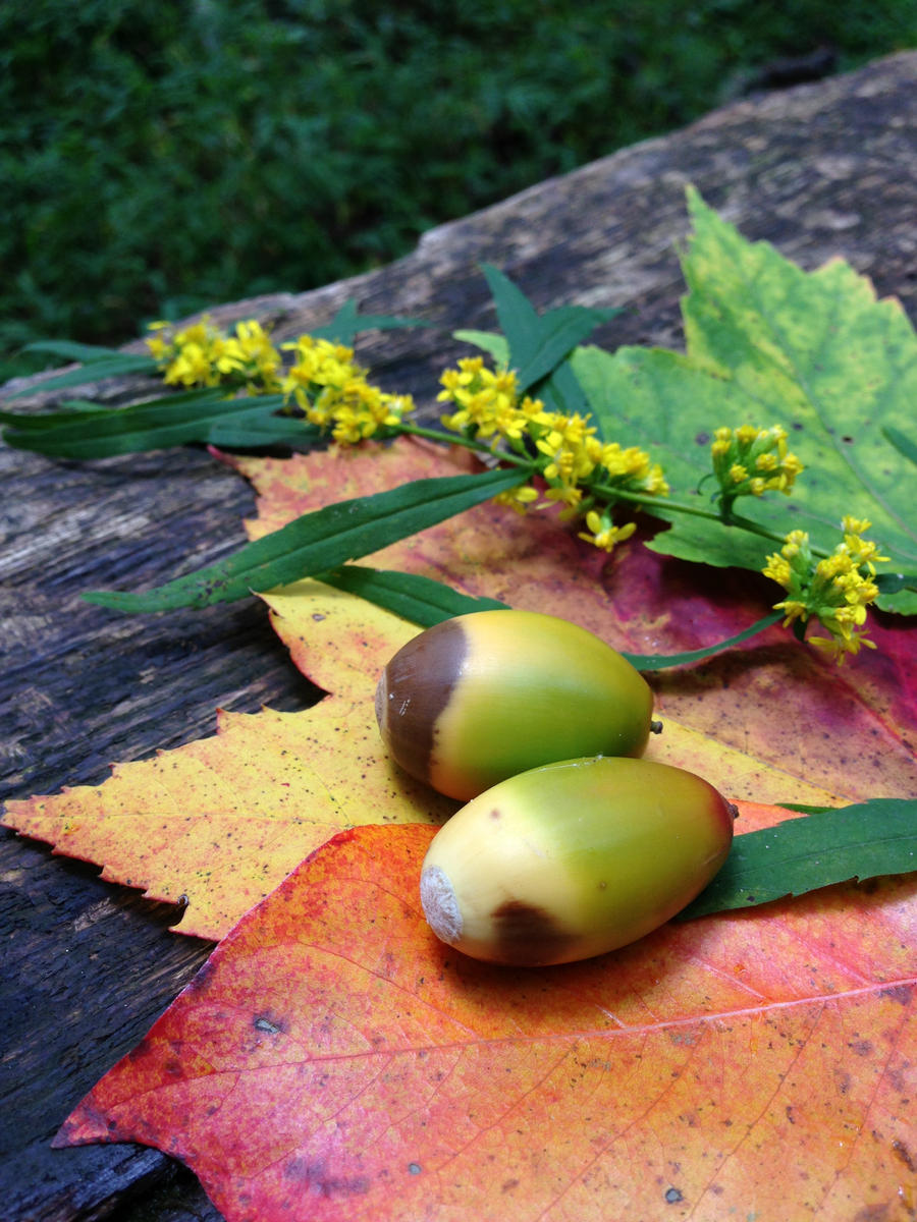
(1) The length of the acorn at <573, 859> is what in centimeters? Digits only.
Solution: 2.5
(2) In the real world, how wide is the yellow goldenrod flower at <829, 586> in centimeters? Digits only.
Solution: 1.1
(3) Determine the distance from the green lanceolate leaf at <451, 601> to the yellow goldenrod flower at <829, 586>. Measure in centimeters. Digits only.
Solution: 3.6
